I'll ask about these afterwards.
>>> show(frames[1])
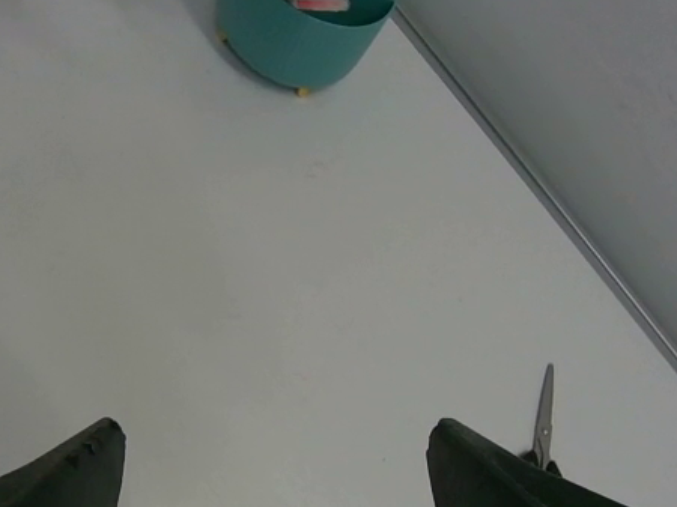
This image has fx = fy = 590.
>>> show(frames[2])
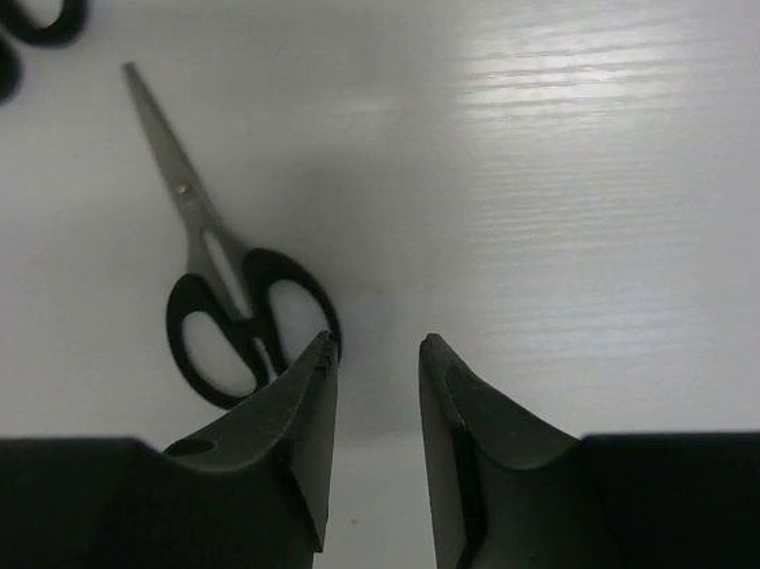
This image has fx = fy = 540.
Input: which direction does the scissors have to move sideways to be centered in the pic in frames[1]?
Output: Left
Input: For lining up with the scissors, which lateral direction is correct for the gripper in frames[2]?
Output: Left
